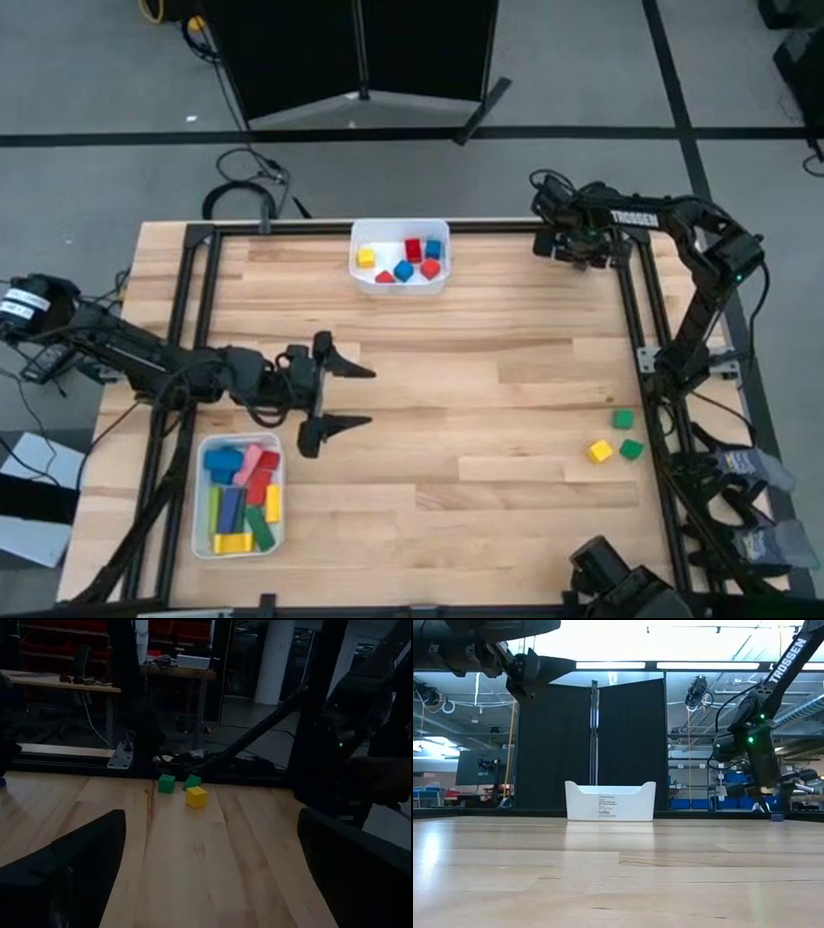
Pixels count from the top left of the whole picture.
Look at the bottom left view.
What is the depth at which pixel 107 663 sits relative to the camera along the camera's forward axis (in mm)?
3306

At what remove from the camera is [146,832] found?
0.451 m

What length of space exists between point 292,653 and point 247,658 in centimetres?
83.3

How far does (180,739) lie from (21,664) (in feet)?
7.021

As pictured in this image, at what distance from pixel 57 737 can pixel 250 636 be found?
3.758 meters

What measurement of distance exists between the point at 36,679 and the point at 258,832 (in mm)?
2762

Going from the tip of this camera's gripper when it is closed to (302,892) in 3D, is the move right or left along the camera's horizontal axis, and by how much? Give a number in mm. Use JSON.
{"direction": "right", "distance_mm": 126}

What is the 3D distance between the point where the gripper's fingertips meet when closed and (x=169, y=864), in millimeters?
306

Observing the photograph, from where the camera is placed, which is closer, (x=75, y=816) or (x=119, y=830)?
(x=119, y=830)

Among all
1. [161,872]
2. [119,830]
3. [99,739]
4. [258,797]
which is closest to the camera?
[119,830]

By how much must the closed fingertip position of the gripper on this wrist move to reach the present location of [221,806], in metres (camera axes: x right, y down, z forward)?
(0.027, 0.047, 0.455)

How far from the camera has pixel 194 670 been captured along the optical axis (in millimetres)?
2370

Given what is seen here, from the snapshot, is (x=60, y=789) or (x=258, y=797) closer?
(x=60, y=789)

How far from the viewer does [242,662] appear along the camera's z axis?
516.8 cm

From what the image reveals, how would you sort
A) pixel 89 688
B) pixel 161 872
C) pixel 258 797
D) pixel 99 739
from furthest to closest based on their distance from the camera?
pixel 99 739, pixel 89 688, pixel 258 797, pixel 161 872

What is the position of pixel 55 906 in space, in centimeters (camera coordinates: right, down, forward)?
(-3.3, 3.0, 5.9)

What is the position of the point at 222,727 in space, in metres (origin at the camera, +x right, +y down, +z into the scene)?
(0.265, -0.753, 4.515)

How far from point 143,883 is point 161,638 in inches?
144.07

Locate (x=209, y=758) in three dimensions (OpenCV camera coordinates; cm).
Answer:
(0.9, -4.2, 74.0)

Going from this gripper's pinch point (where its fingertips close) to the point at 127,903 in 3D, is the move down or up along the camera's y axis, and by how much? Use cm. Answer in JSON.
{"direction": "down", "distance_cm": 13.3}

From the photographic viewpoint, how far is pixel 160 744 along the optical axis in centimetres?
62.8

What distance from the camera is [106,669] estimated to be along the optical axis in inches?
130.72

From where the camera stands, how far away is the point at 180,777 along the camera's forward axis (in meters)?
0.646

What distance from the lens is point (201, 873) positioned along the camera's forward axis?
38.3 centimetres

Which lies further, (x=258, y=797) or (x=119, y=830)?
(x=258, y=797)

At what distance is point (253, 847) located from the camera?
454mm

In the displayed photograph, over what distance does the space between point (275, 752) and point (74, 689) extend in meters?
2.496
